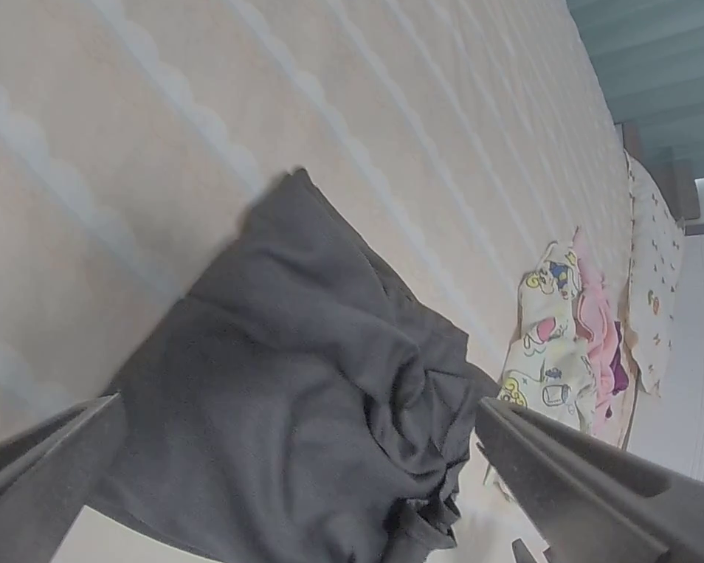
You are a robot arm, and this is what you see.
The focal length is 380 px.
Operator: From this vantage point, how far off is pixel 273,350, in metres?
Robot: Depth: 0.192 metres.
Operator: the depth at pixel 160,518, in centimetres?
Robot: The depth is 15.7 centimetres.
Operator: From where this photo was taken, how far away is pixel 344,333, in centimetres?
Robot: About 21.0 centimetres.
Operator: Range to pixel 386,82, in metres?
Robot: Pixel 386,82 sits about 0.284 metres away.
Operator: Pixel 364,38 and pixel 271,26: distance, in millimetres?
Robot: About 91 millimetres.
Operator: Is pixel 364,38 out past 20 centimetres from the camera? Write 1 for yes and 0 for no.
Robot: 1
